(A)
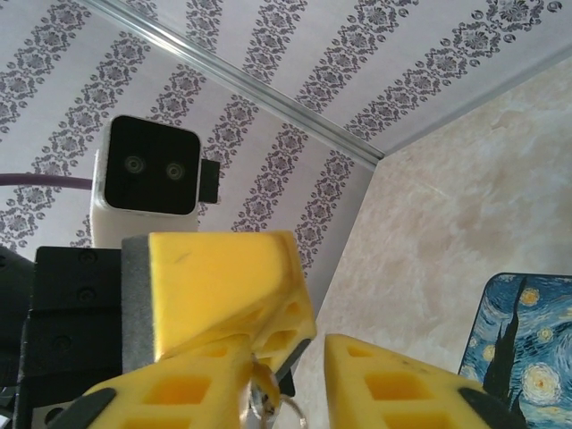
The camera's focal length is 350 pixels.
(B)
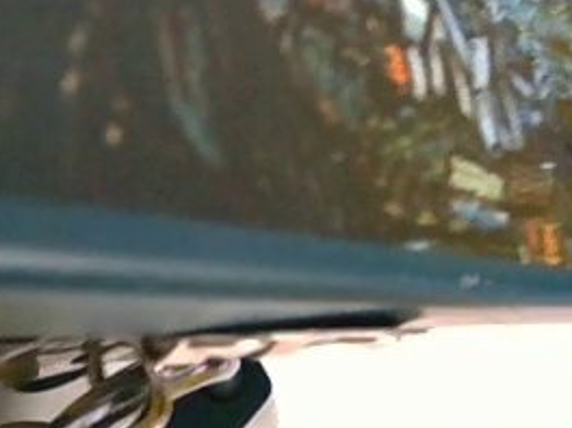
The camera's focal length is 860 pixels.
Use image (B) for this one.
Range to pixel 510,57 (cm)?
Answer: 7.4
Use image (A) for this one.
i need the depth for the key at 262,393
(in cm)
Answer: 9.7
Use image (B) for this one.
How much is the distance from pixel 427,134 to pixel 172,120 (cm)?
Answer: 2.3
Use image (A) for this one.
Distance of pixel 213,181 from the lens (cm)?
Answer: 18.3
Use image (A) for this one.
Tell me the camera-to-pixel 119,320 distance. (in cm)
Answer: 13.2
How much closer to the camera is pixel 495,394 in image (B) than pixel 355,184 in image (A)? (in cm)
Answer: 64.0
